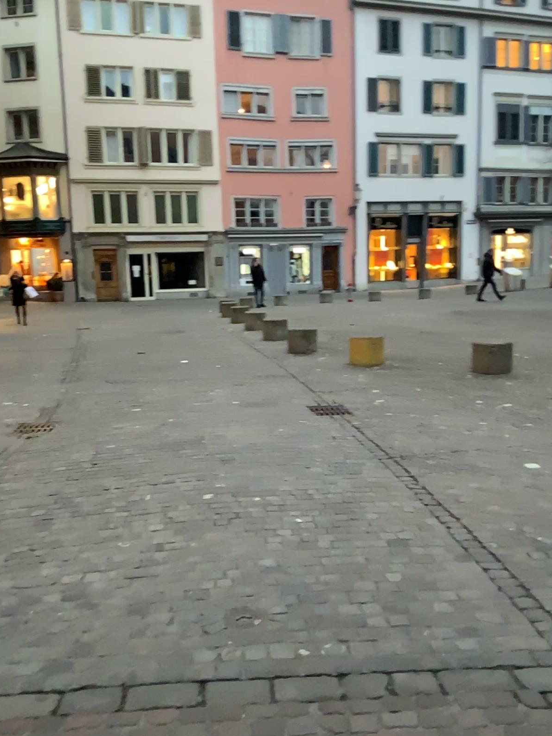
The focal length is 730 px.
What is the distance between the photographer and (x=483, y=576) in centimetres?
323

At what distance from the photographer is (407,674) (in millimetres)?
2459

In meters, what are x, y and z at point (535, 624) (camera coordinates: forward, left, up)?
(2.78, -0.99, -0.98)

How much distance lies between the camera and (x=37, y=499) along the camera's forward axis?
15.0 feet

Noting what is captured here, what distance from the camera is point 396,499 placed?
434 centimetres

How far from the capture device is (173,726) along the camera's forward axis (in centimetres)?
221

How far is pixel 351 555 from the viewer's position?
3507 mm

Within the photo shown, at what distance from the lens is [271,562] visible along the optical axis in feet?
11.3

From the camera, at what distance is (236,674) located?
2489 mm

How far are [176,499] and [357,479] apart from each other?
118cm

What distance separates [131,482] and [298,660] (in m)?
2.49

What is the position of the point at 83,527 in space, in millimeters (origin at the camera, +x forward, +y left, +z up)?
(4027, 1058, -880)

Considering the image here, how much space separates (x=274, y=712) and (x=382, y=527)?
173cm

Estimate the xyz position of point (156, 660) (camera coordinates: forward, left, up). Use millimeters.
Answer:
(2601, 425, -1037)

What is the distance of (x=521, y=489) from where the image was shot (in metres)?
4.42
